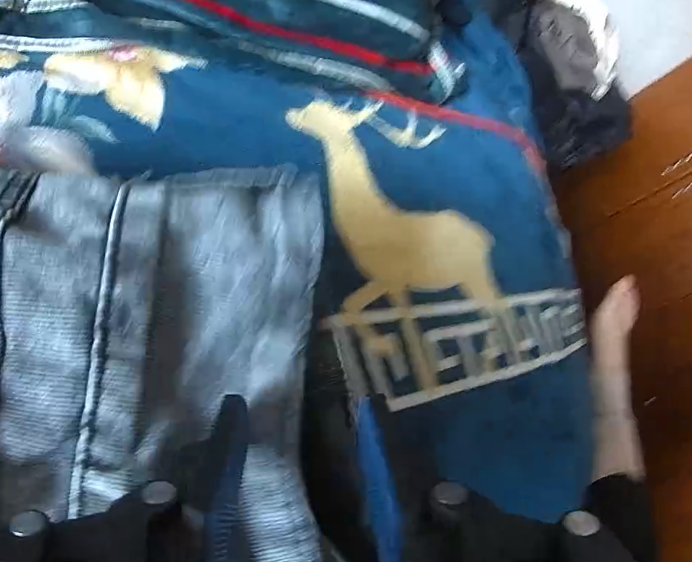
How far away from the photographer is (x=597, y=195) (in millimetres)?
1319

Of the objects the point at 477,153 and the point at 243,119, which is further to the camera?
the point at 477,153

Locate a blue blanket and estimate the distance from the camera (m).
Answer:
(453,143), 0.370 m

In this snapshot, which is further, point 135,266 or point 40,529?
point 135,266

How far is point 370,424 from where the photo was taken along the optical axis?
101mm

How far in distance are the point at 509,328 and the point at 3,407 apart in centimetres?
33.1

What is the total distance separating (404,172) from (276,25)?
14.5 cm

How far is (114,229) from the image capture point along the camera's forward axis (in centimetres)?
15.0

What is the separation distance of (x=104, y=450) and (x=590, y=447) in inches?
16.27

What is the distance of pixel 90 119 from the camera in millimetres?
205

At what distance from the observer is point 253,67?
277 mm

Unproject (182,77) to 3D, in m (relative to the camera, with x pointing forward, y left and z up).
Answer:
(0.245, 0.099, 0.129)

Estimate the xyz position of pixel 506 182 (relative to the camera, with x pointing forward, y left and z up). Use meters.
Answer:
(0.395, -0.153, 0.093)

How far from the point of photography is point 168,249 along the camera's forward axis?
0.532 ft

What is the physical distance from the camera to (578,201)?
4.521ft

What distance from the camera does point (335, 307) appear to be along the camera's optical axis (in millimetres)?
256

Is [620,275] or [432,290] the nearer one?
[432,290]

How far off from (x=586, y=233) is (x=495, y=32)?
1.084 metres
